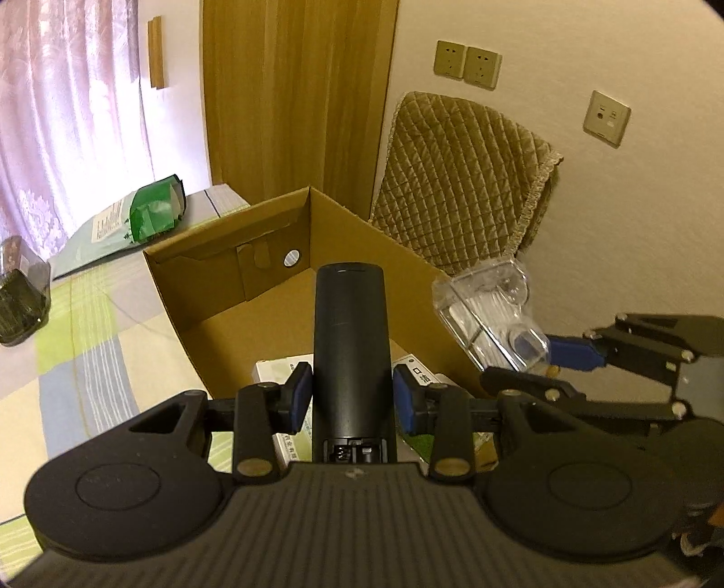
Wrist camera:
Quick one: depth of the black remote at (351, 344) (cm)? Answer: 15.4 cm
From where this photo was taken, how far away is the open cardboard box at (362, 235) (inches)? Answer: 13.9 in
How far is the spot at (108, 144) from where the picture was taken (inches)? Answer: 38.6 in
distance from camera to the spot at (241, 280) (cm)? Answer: 39.4 cm
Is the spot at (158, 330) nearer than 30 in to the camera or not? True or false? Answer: true
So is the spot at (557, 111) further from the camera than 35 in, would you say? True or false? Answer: false
